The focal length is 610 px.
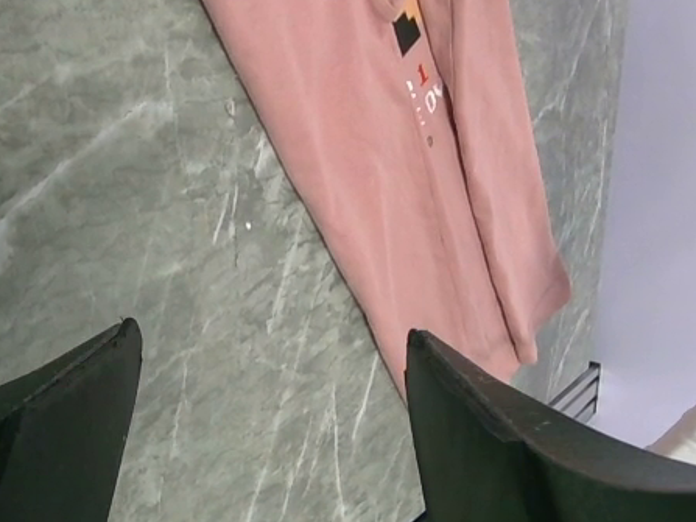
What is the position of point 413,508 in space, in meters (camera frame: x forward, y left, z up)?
(0.479, -0.050, -0.194)

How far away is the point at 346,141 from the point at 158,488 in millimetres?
203

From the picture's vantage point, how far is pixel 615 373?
0.826 meters

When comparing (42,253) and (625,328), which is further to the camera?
(625,328)

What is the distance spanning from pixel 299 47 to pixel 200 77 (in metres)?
0.059

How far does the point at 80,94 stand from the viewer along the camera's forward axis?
21.8 centimetres

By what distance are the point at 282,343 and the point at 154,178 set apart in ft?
0.397

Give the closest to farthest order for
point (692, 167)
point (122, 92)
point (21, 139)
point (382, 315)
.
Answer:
point (21, 139) → point (122, 92) → point (382, 315) → point (692, 167)

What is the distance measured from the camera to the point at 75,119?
0.715ft

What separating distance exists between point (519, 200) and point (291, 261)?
27.2cm

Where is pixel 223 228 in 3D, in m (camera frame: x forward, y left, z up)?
(0.284, 0.059, 0.015)

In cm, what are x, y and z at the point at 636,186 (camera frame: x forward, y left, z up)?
(76.0, -34.4, 8.9)

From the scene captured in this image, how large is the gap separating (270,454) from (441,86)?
26.3 centimetres

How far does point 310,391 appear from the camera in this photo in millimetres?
354

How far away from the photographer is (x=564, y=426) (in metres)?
0.090

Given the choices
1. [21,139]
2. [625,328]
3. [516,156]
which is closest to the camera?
[21,139]

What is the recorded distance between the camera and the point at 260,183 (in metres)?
0.299

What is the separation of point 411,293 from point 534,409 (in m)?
0.325

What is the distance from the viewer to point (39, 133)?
0.683 ft

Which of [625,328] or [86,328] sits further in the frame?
[625,328]

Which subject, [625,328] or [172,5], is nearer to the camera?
[172,5]

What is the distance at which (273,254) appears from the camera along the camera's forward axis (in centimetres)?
31.3

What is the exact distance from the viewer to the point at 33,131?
207 mm
